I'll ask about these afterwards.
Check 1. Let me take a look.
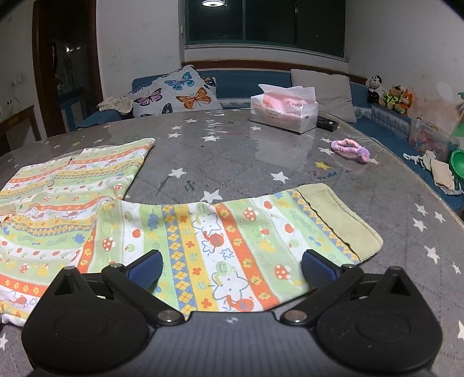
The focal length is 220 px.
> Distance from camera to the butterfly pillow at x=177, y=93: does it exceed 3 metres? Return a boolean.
False
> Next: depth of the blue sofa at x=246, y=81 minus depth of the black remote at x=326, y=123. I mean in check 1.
About 1.204 metres
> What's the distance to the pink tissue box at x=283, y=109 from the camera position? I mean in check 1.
About 0.373 metres
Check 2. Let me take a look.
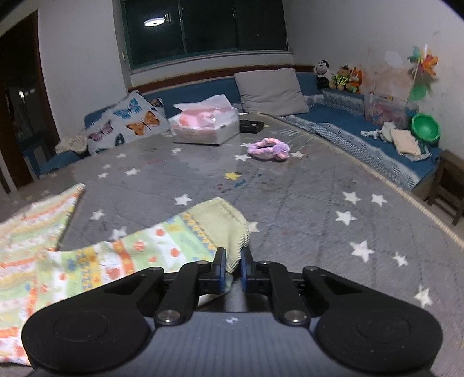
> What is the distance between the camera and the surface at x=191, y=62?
About 1.991 metres
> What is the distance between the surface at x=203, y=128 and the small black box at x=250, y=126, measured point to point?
About 0.107 metres
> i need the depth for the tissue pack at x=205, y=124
About 0.376 metres
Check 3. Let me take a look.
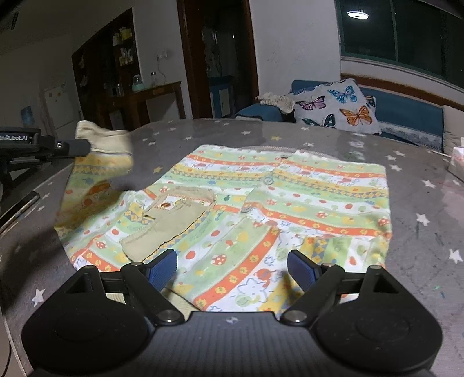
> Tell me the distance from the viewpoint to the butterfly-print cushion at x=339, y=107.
About 1.238 metres
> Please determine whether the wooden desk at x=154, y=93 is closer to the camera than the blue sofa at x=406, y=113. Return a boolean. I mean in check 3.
False
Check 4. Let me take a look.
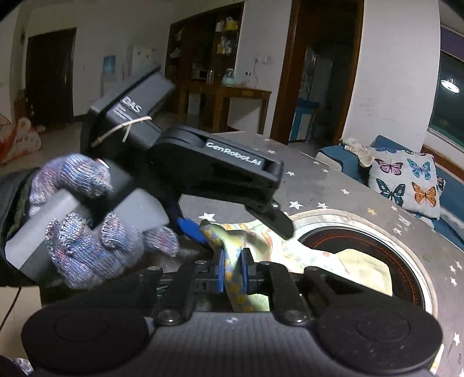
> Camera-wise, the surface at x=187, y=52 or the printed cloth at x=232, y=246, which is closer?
The printed cloth at x=232, y=246
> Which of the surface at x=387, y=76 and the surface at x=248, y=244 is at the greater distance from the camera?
The surface at x=387, y=76
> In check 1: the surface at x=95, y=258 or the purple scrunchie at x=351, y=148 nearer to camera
The surface at x=95, y=258
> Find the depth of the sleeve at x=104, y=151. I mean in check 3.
About 0.211 metres
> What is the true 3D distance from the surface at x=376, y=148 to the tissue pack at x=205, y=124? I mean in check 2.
About 1.098 metres
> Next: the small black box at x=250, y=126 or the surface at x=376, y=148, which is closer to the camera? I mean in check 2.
The small black box at x=250, y=126
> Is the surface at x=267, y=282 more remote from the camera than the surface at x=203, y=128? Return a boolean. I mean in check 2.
False
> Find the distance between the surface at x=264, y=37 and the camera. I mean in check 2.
About 2.192 metres
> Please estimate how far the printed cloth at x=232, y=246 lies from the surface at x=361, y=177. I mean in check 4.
About 1.523 metres
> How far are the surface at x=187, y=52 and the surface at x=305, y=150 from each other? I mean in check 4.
About 2.967 metres
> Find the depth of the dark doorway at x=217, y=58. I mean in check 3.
About 3.409 metres
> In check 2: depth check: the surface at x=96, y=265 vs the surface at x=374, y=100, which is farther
The surface at x=374, y=100
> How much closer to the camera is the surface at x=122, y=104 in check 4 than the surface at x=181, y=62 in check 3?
1.943 metres
